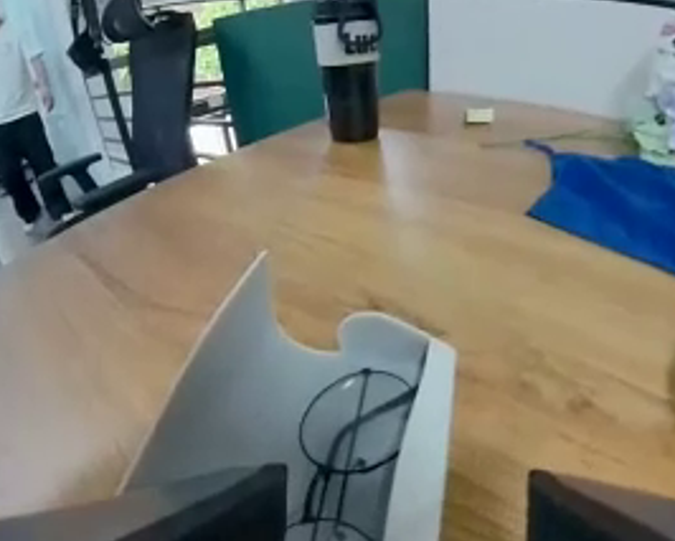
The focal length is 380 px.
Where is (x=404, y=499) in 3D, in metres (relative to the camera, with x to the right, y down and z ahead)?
(0.023, 0.084, 0.124)

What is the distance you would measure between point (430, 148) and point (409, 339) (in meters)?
0.357

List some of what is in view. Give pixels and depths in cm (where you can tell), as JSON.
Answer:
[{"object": "open white glasses case", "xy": [348, 527]}, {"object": "black bottle", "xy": [348, 52], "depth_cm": 44.3}, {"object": "blue cloth", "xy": [666, 219], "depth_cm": 25.0}]

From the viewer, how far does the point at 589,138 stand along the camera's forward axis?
465 mm

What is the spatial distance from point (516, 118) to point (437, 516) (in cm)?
62.9

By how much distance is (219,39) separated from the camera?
1.084 meters

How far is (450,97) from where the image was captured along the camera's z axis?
0.727 metres

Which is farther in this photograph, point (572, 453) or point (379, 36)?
point (379, 36)

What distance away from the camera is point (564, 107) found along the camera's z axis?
0.616 m

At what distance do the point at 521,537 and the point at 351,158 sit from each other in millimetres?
438

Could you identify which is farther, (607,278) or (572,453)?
(607,278)

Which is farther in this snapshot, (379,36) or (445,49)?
(445,49)

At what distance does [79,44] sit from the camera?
1458 millimetres

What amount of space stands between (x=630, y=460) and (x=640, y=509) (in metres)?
0.110

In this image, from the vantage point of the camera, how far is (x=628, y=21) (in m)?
0.462

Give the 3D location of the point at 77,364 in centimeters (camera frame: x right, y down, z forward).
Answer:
(-17.6, 6.1, 23.3)

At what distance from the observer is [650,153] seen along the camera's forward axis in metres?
0.354

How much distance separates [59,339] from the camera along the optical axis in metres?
0.258
